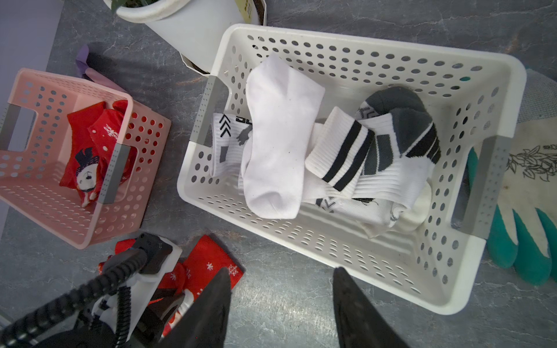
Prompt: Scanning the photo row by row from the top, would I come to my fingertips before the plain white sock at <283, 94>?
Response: no

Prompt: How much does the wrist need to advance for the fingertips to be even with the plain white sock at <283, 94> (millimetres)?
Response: 172 mm

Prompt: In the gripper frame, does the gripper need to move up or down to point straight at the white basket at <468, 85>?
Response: up

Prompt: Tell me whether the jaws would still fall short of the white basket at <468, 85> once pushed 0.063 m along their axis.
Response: yes

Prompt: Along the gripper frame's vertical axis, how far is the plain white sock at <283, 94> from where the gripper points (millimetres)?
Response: up by 59 mm

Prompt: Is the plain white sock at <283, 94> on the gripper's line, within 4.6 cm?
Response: no

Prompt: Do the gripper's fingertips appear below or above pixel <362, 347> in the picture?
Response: above

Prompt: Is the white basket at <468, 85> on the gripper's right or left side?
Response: right

